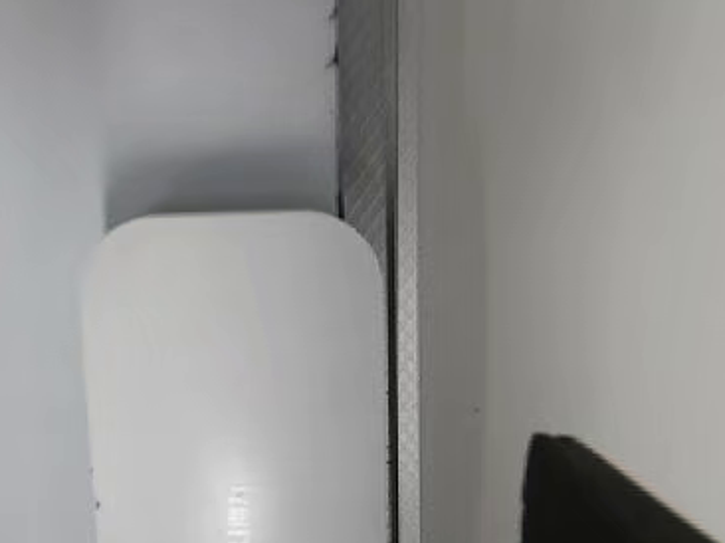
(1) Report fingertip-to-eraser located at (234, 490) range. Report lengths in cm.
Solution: About 11.9 centimeters
